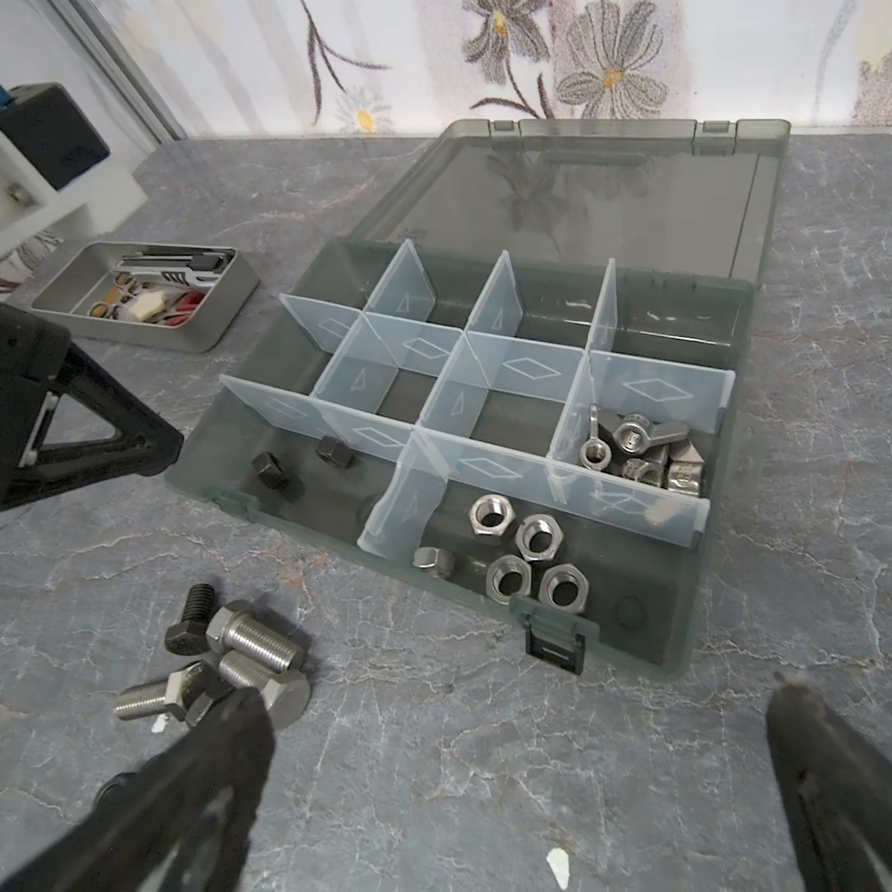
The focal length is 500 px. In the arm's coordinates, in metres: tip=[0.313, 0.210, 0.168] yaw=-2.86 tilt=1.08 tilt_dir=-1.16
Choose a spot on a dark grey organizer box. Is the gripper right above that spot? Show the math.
Dark grey organizer box: pixel (383, 363)
Where the gripper would land: (594, 771)
Error right in the picture ≈ -0.120 m
Error up in the picture ≈ 0.217 m
Picture right, in the arm's axes = (cos(yaw), sin(yaw)) = (cos(-2.86), sin(-2.86)) = (-0.961, -0.278)
Picture up, in the arm's axes = (-sin(yaw), cos(yaw)) = (0.278, -0.961)
Move = error right × picture right + error up × picture up = -0.120 × (-0.961, -0.278) + 0.217 × (0.278, -0.961) = (0.176, -0.175) m
Goal = tip + move = (0.313, 0.210) + (0.176, -0.175) = (0.489, 0.035) m
Length of the move = √(0.176² + (-0.175)²) = 0.248 m
Lined up (within 0.02 m)? 0.248 ≥ 0.02, so no
